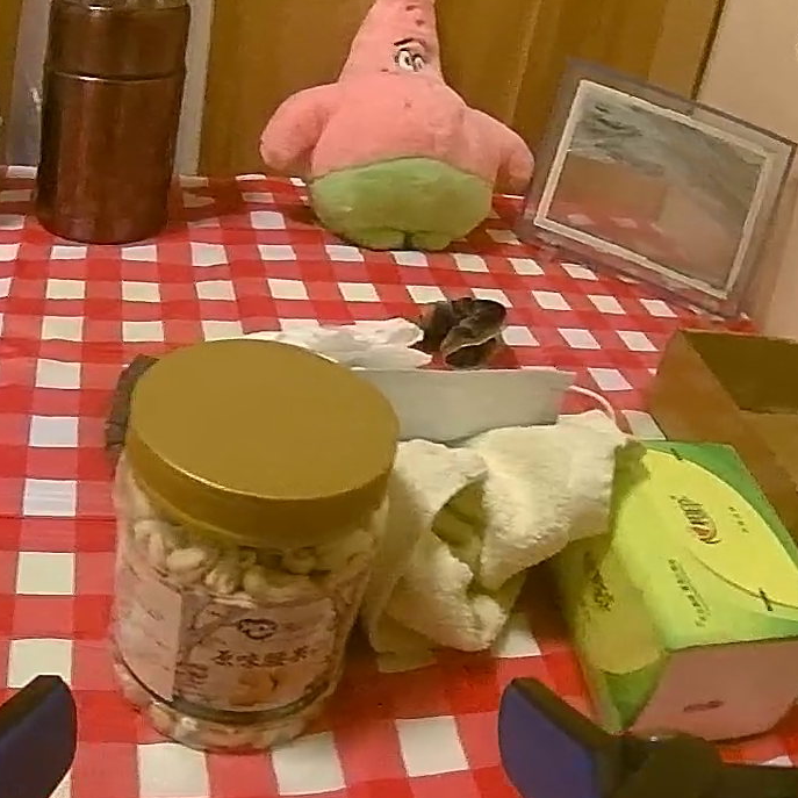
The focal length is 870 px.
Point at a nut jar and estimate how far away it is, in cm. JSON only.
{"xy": [257, 461], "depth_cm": 27.6}
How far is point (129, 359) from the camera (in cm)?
54.5
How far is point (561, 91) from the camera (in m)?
0.692
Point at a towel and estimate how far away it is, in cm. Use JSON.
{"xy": [489, 508], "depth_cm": 36.6}
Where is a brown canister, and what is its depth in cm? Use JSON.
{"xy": [115, 42], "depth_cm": 56.8}
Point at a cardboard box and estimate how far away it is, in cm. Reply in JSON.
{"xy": [703, 624], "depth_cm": 30.8}
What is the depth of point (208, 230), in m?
0.697
